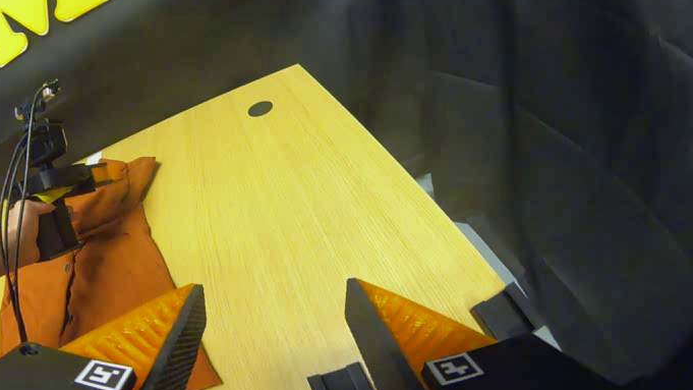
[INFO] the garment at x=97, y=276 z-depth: 41.0 cm
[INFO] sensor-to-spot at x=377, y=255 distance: 39.4 cm
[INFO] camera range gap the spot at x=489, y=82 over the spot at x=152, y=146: 10.9 cm
